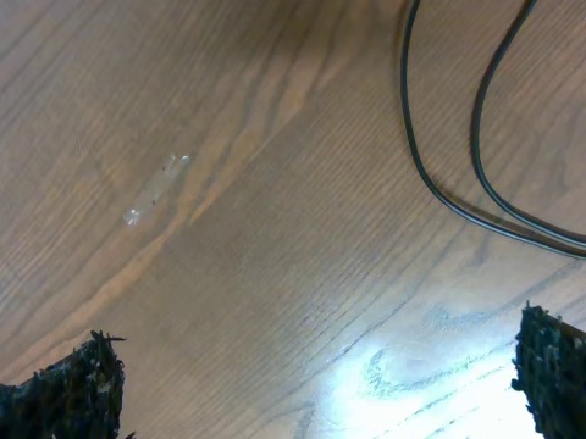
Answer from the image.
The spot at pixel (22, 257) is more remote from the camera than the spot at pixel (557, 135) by 11 cm.
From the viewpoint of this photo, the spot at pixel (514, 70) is 28 cm away.
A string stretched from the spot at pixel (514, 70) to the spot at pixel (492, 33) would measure 3 cm.
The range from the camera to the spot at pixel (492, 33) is 28 cm.
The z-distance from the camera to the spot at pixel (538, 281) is 28 cm.
